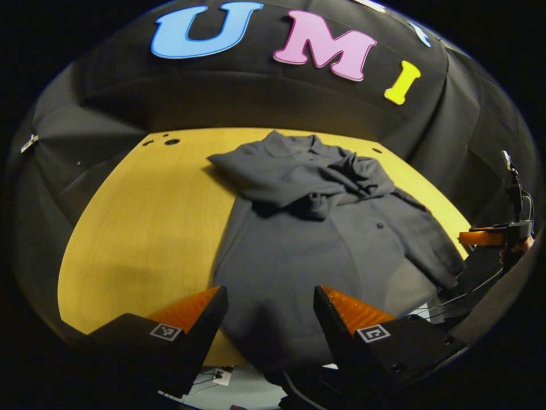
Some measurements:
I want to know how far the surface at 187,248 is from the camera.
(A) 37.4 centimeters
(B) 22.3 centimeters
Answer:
B
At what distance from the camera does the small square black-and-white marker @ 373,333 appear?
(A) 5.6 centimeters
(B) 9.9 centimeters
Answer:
A
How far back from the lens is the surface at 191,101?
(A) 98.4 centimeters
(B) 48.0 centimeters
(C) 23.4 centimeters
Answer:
B
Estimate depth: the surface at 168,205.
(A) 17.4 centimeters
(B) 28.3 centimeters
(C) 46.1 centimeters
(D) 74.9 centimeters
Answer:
B
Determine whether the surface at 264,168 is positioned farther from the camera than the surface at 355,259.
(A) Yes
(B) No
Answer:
A
